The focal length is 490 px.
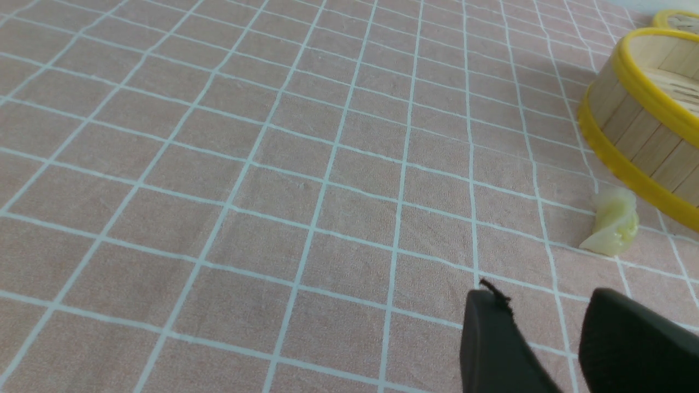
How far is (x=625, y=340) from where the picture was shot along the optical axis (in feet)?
0.322

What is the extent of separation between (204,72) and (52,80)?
99 mm

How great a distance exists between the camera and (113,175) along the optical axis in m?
0.275

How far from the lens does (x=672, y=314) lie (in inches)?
12.20

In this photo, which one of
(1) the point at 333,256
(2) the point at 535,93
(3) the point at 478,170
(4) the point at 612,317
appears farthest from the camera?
(2) the point at 535,93

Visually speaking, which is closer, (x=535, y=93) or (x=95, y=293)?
(x=95, y=293)

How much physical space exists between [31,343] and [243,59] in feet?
0.871

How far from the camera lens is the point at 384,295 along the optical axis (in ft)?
0.865

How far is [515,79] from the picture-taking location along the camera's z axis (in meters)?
0.482

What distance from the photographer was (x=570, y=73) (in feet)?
1.671

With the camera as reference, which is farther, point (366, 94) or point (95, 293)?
point (366, 94)

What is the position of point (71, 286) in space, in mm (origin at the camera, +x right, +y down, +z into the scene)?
(-126, 38, 223)

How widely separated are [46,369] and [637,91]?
396 mm

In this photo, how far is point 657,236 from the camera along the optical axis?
0.363m

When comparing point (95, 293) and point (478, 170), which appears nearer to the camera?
point (95, 293)

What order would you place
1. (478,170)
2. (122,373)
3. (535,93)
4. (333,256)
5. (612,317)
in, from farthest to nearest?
1. (535,93)
2. (478,170)
3. (333,256)
4. (122,373)
5. (612,317)

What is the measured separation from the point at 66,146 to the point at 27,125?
2.8cm

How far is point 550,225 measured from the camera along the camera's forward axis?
0.343m

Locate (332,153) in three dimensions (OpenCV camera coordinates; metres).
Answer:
(-0.014, -0.034, 0.339)

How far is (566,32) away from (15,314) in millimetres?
597

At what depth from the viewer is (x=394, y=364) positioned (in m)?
0.237

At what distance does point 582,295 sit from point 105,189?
0.929ft

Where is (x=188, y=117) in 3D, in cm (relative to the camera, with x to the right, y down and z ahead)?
(-10.9, -5.7, 32.8)
